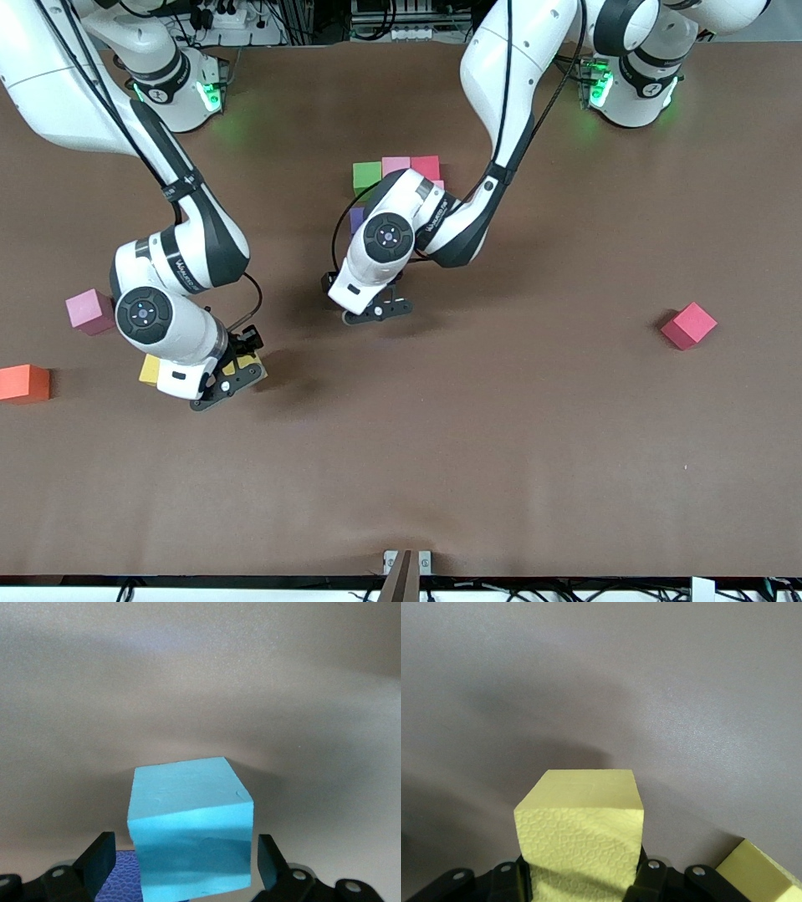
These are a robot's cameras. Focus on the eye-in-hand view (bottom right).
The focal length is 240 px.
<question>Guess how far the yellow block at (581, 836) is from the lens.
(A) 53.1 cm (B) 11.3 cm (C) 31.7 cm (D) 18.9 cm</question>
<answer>B</answer>
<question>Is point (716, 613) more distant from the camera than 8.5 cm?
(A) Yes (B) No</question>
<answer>A</answer>
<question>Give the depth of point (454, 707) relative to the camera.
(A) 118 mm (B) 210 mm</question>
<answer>B</answer>
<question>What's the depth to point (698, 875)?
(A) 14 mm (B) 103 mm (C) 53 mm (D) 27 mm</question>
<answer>B</answer>
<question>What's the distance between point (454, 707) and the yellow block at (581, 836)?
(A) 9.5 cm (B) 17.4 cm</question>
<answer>B</answer>
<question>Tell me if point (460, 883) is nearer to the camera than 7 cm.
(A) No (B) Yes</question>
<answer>A</answer>
